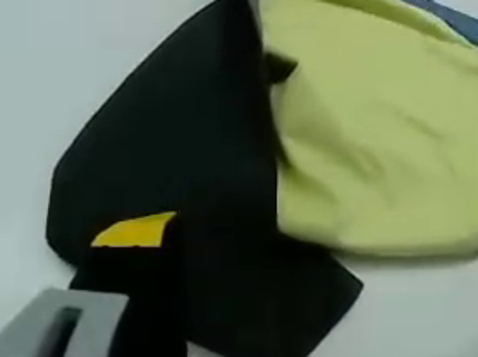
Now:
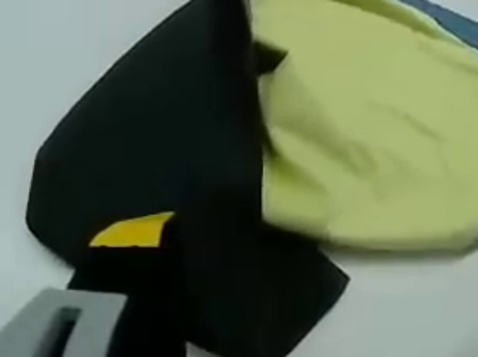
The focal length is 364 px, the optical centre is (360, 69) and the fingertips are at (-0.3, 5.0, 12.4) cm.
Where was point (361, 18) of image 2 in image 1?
[370, 22]
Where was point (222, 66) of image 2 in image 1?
[233, 75]
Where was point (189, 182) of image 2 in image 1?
[197, 188]
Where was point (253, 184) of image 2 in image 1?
[267, 195]
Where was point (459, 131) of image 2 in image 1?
[468, 134]
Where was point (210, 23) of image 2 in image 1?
[219, 32]
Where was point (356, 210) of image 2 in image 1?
[367, 217]
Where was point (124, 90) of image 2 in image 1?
[138, 102]
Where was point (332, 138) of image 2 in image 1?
[341, 144]
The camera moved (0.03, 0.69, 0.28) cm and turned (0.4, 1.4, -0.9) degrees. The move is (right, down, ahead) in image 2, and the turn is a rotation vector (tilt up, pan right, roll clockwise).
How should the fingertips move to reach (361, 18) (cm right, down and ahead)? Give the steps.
Match in image 1: (370, 22)
Lens distortion: small
Without the rotation = (370, 22) rotated by (-0.4, -1.4, 0.9) degrees = (362, 25)
Disparity in y = 25 − 18 = 7 px, too small to triangulate
Depth ≈ 36.4 cm
Right of the camera = (x − centre x) × depth / focal length = (361 − 360) × 36.4 / 364 = 0.1 cm
Down from the camera = (y − centre y) × depth / focal length = (18 − 69) × 36.4 / 364 = -5.1 cm
Offset = (right, down, depth) − fingertips = (0.1, -5.1, 36.4) − (-0.3, 5.0, 12.4) = (0.4, -10.1, 24.0) cm
Is that point where the fingertips would close? no
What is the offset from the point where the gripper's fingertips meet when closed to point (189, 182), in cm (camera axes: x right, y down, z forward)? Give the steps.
Match in image 1: (197, 188)
Lens distortion: too large to triangulate
Depth ≈ 14.3 cm
Right of the camera ≈ -7.6 cm
Down from the camera ≈ 5.1 cm
Offset = (right, down, depth) − fingertips = (-7.6, 5.1, 14.3) − (-0.3, 5.0, 12.4) = (-7.3, 0.1, 1.9) cm
Is that point where the fingertips would close? no
